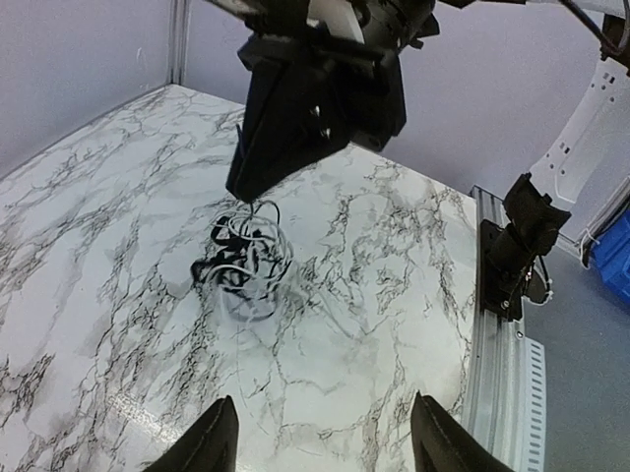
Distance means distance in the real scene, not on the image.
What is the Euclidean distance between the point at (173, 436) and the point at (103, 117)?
Around 56.7 centimetres.
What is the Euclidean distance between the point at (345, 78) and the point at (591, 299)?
Around 60.9 centimetres.
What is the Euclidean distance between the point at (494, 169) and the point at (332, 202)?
Around 36.2 centimetres.
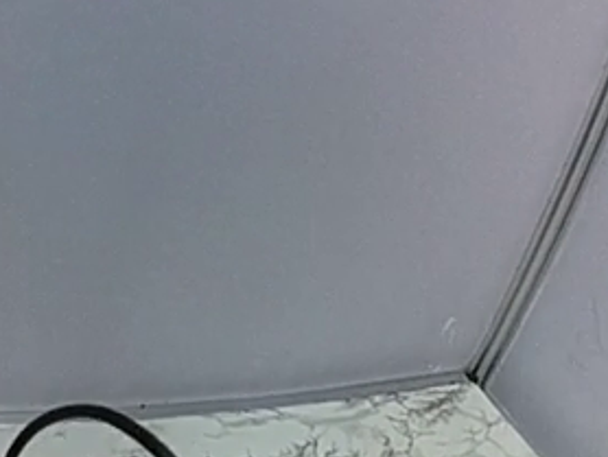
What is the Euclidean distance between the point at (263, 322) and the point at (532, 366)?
Around 45.3 centimetres.
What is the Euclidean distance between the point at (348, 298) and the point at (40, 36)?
Around 50.5 centimetres.
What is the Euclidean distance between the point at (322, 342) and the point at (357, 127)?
Around 29.9 centimetres.
